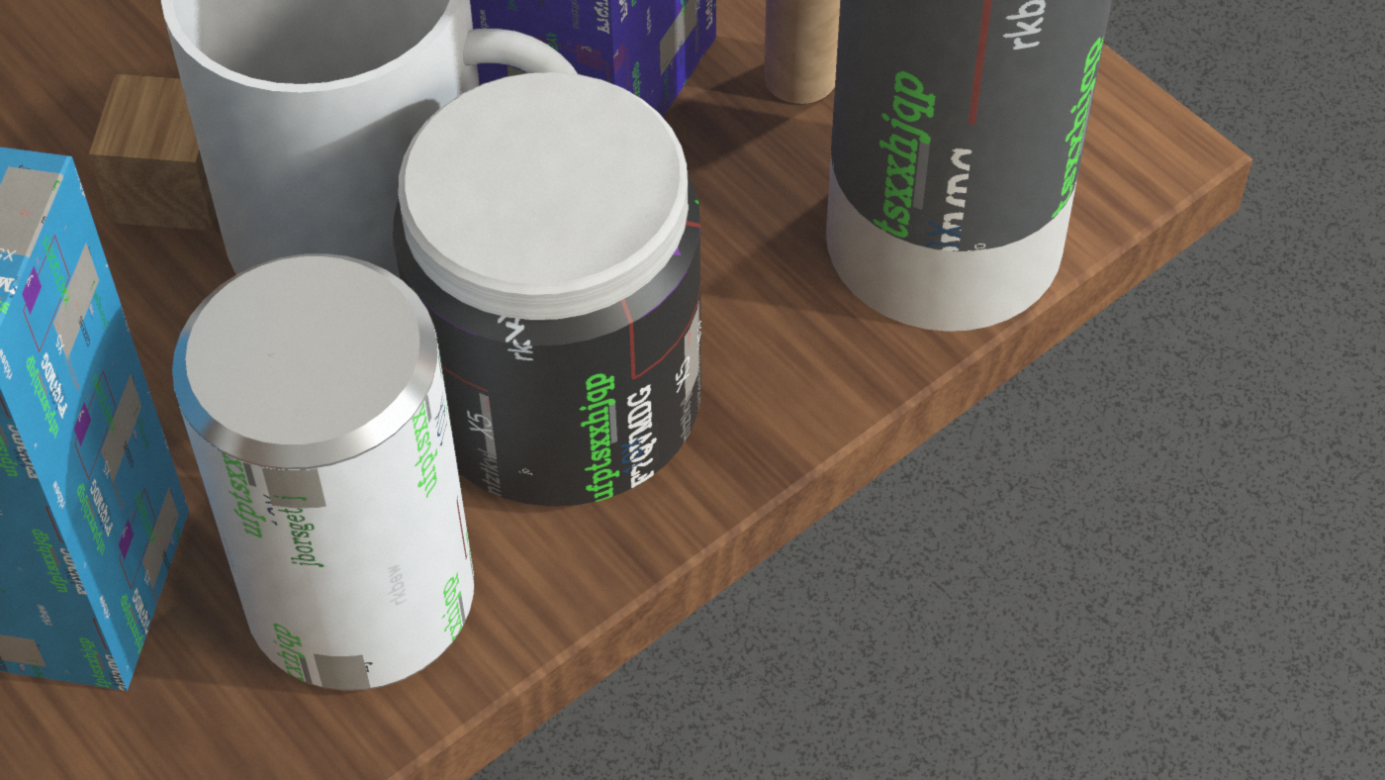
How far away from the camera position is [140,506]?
669 millimetres

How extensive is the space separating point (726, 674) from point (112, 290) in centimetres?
79.3

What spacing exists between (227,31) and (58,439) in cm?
18.5

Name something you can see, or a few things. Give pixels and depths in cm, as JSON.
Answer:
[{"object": "jar", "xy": [556, 283], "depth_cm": 63.0}, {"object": "mug", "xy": [326, 134], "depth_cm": 68.0}]

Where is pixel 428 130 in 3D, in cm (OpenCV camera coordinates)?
(-7.2, -7.1, 66.0)

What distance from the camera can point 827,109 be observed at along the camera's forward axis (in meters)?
0.805

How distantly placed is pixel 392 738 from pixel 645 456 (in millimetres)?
109

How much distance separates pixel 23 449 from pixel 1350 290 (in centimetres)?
111.6

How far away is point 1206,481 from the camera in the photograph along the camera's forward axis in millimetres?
1448

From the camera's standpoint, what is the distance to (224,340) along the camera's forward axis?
600 mm

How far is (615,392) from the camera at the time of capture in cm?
66.8

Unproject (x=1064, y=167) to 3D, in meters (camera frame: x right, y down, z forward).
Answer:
(0.110, -0.065, 0.708)

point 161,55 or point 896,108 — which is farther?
point 161,55

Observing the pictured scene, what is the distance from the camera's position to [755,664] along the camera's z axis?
1.378 metres

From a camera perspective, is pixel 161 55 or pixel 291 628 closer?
pixel 291 628

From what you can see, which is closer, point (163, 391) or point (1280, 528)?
point (163, 391)

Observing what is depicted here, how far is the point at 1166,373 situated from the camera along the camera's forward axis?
58.82 inches

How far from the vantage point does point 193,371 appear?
0.594 m
